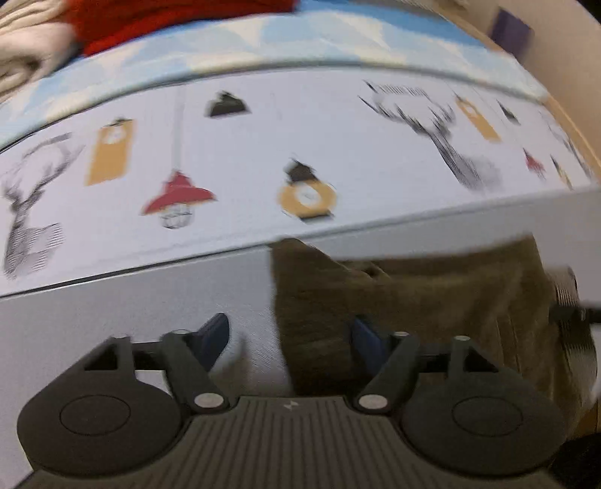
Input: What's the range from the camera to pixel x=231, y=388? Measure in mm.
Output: Looks like 189 millimeters.
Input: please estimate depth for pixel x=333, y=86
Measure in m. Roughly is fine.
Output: 0.39 meters from the camera.
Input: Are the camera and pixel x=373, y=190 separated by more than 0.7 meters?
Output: No.
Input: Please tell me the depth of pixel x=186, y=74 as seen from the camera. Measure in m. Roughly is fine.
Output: Somewhere near 0.38 meters.
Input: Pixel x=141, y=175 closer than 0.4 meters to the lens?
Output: Yes.
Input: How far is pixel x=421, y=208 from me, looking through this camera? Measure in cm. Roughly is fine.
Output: It's about 29 centimeters away.
